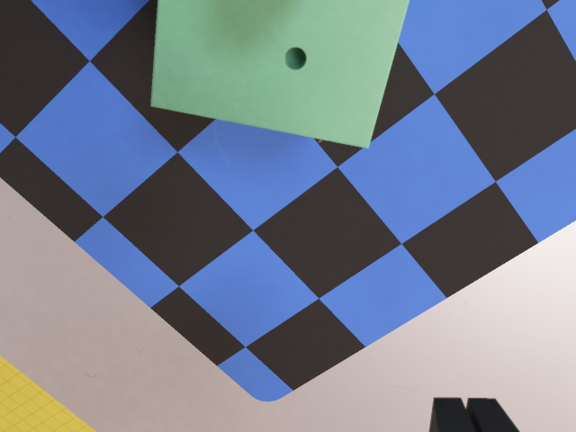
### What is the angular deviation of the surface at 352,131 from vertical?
About 90 deg

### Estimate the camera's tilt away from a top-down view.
About 26 deg

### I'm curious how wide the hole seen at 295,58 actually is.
About 5 mm

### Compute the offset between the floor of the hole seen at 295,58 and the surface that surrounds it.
About 6 mm

